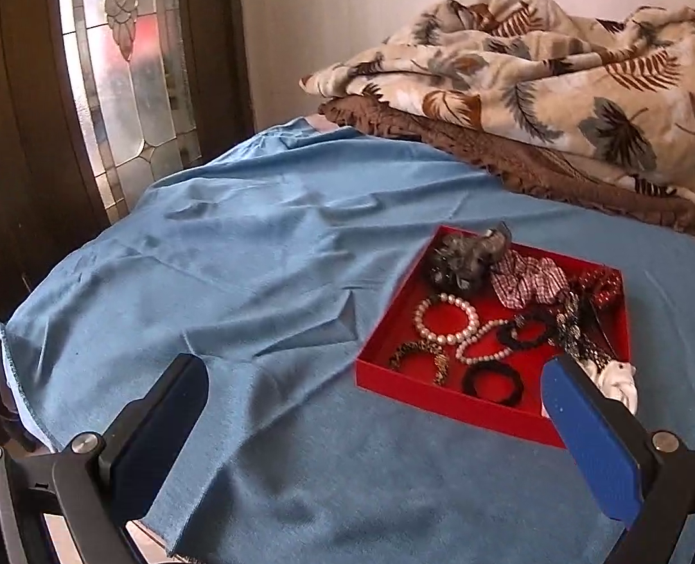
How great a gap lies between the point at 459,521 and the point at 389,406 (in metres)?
0.114

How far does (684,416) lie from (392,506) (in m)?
0.287

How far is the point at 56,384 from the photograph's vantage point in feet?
1.091

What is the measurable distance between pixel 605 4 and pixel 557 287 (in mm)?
756

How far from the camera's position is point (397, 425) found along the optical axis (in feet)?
0.987

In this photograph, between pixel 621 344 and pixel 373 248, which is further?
pixel 373 248

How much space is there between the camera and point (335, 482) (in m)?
0.260

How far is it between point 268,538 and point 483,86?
717mm

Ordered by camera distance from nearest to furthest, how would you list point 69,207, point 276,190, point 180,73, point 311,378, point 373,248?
point 311,378 < point 373,248 < point 276,190 < point 69,207 < point 180,73

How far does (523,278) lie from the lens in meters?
0.386

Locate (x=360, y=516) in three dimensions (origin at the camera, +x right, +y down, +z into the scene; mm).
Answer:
(6, 163, 238)

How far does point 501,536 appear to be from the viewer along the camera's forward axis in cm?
21.7

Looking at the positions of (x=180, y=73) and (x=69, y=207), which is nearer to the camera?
(x=69, y=207)

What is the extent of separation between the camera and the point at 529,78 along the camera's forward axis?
0.561 meters

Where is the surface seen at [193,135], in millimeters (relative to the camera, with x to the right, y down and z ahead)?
(-462, -420, 1047)

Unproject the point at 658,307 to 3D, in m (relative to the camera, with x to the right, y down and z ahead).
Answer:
(0.376, 0.042, 0.372)

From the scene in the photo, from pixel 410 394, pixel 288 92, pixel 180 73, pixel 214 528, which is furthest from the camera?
pixel 288 92

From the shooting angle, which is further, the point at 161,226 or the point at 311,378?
the point at 161,226

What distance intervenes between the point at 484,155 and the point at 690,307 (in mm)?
437

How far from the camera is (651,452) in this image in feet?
0.191

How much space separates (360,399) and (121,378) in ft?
0.762

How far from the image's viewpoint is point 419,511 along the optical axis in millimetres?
239

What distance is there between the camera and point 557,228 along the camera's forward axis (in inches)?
20.37
